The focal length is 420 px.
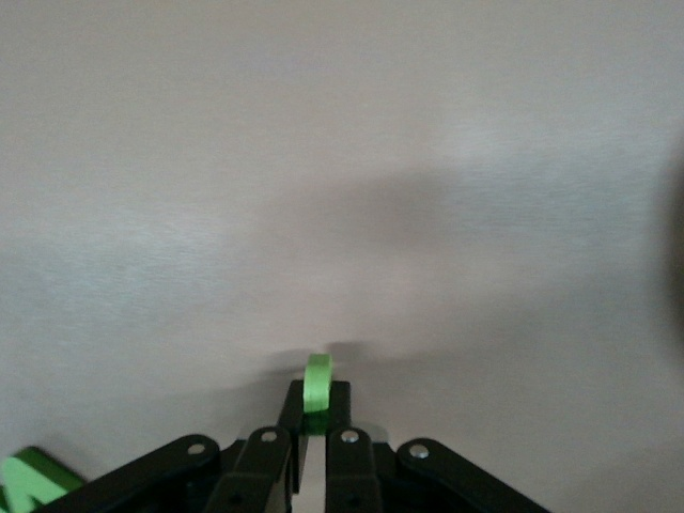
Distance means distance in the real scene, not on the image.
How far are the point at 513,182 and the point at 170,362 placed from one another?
15.2cm

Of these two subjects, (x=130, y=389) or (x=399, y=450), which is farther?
(x=130, y=389)

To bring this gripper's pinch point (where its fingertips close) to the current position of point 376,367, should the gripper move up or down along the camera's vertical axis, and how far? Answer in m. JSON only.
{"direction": "up", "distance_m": 0.020}

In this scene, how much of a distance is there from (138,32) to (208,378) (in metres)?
0.14

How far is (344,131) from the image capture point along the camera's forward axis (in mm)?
158

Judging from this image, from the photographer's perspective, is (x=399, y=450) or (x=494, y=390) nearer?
(x=399, y=450)

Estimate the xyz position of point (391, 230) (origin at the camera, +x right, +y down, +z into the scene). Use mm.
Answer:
(18, -12, 161)

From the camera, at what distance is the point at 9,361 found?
0.531ft

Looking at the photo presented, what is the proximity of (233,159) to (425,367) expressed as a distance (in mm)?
110

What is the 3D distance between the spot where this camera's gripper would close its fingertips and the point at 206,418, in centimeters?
4.5

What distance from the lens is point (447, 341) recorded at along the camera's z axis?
6.44 inches

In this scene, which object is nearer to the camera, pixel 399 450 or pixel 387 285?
pixel 399 450

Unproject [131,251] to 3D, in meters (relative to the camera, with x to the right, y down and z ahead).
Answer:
(-0.083, -0.004, 0.160)

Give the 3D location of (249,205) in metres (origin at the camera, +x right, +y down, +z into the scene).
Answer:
(-0.037, -0.021, 0.159)

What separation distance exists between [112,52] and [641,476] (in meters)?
0.27

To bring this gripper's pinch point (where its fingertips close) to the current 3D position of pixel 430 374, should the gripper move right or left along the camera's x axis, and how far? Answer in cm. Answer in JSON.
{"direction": "right", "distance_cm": 4.4}

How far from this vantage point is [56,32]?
0.15 meters

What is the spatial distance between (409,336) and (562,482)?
0.09 meters

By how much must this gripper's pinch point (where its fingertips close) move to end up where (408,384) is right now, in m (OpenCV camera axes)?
(0.036, -0.013, 0.000)

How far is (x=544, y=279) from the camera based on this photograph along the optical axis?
162 millimetres

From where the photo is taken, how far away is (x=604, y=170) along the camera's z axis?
0.16 meters

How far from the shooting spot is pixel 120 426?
0.16 metres

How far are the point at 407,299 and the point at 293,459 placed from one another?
7.1cm

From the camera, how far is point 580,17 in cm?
15.6

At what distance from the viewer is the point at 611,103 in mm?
158
